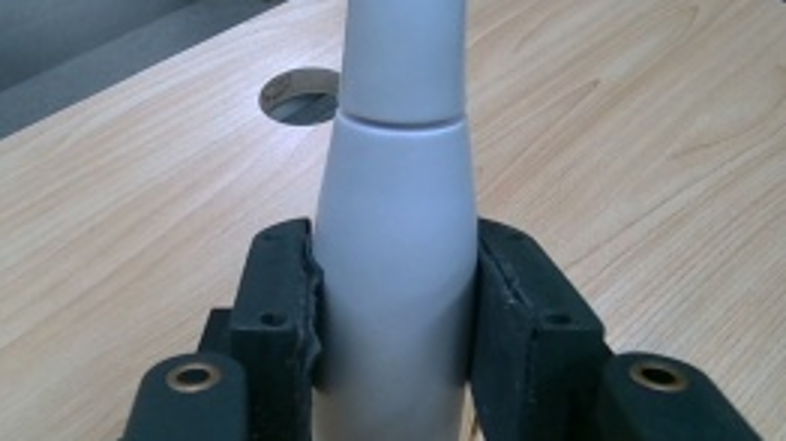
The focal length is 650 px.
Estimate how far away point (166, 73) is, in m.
0.361
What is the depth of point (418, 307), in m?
0.090
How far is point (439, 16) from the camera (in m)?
0.080
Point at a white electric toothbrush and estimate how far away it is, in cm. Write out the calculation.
Location: (394, 241)
Edge pixels: (316, 235), (475, 238)
Span in the image = sqrt((475 - 316)**2 + (238 - 235)**2) = 159 px
Real span ~ 2.2 cm
Distance from the camera = focal length * real span / span in the image = 650 * 2.2 / 159 = 9.0 cm
